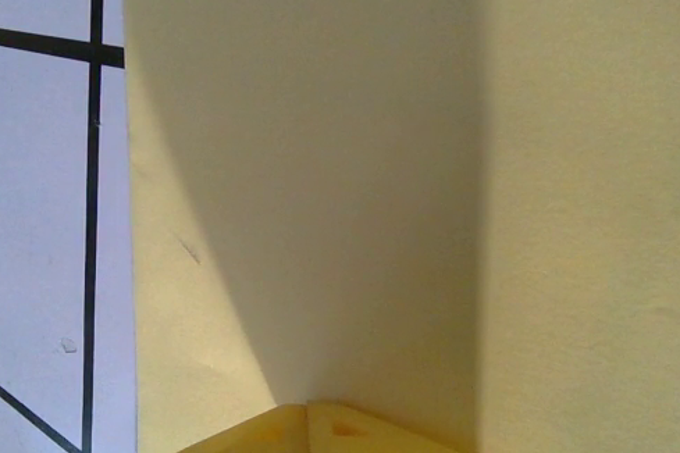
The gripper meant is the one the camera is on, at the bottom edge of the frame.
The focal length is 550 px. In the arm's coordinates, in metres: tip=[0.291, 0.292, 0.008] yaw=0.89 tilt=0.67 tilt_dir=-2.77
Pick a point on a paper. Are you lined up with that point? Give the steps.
Paper: at (408, 142)
Going straight down, the gripper lands at: (312, 429)
Offset right in the picture ≈ 0.018 m
Offset up in the picture ≈ 0.048 m
Picture right, in the arm's axes = (cos(yaw), sin(yaw)) = (cos(0.89), sin(0.89)) = (0.629, 0.777)
Picture up, in the arm's axes = (-sin(yaw), cos(yaw)) = (-0.777, 0.629)
Move = offset right × picture right + offset up × picture up = 0.018 × (0.629, 0.777) + 0.048 × (-0.777, 0.629) = (-0.026, 0.044) m
New position = tip + move = (0.291, 0.292) + (-0.026, 0.044) = (0.265, 0.336) m
Distance to move = √((-0.026)² + 0.044²) = 0.051 m
Lined up (within 0.02 m)? 0.051 ≥ 0.02, so no
